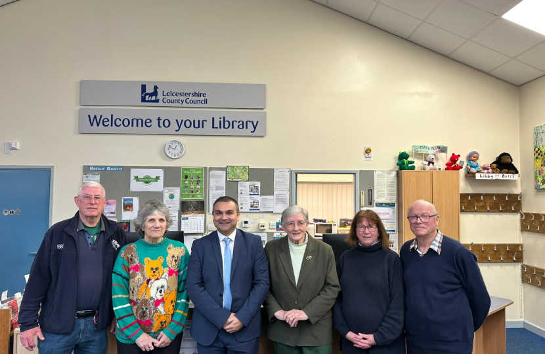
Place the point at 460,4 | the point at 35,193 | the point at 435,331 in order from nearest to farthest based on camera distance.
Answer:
the point at 435,331 < the point at 460,4 < the point at 35,193

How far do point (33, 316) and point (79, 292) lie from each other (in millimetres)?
301

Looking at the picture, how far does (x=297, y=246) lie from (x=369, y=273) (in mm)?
471

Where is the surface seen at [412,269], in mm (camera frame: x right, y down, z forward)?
(844, 555, 2102)

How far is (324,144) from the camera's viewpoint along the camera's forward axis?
476 cm

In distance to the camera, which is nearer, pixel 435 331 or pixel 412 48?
pixel 435 331

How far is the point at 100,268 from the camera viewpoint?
2.12 metres

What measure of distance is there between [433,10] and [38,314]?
4768mm

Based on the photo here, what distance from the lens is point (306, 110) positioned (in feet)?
15.6

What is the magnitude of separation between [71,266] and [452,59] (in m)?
5.16

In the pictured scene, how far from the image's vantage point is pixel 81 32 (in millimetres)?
4656

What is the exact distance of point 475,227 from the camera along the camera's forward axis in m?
4.82

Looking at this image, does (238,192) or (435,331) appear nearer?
(435,331)

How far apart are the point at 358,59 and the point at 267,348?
3.92 m

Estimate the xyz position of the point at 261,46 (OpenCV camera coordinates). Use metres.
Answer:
(-0.16, -1.79, 4.78)

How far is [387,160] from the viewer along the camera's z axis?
4781mm

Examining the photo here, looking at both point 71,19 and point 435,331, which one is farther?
point 71,19

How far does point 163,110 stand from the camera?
464 cm

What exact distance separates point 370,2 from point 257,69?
1652 millimetres

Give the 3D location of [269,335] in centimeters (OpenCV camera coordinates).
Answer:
(-2, 100, 219)

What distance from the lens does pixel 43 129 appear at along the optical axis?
4.53m

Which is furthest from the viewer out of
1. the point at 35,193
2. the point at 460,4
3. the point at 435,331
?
the point at 35,193

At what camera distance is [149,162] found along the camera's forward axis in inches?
181
